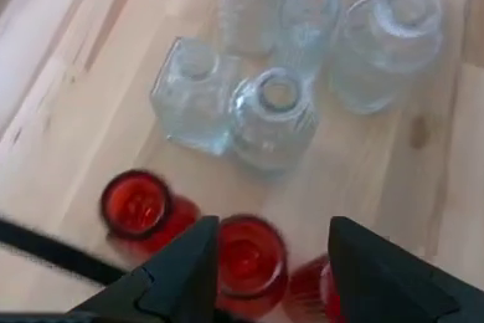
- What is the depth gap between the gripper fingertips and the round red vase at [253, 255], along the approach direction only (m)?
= 0.080
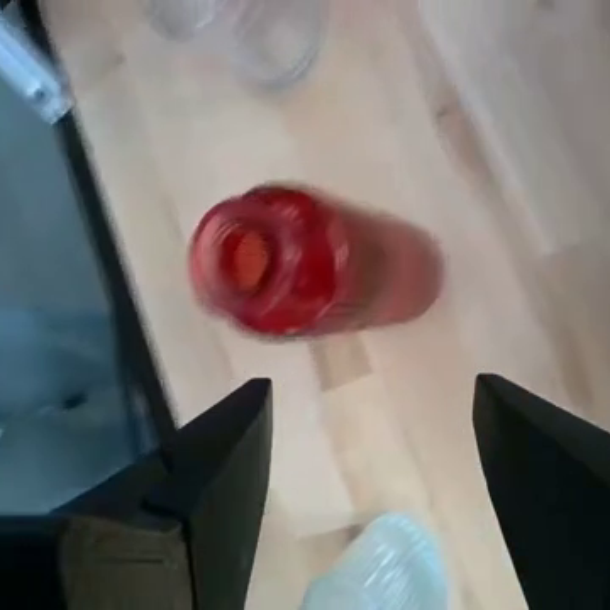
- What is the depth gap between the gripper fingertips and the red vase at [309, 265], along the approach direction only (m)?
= 0.054
